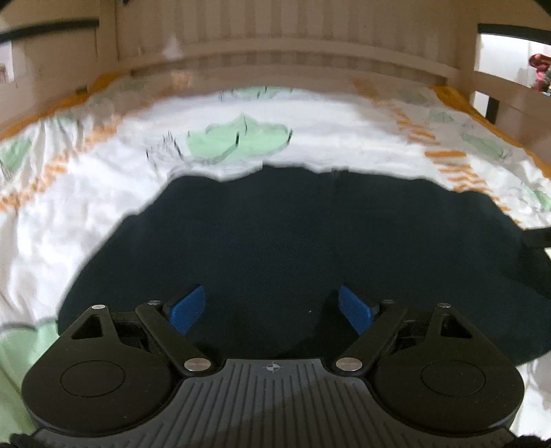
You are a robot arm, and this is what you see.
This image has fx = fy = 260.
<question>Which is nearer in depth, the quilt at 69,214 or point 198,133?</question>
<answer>the quilt at 69,214</answer>
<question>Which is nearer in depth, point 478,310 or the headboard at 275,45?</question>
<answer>point 478,310</answer>
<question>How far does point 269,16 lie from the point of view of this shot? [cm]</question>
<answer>roughly 88.1cm</answer>
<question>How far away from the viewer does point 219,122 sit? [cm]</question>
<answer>roughly 56.1cm</answer>
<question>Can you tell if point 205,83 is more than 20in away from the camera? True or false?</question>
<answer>true</answer>
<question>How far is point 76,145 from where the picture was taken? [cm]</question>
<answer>roughly 51.0cm</answer>
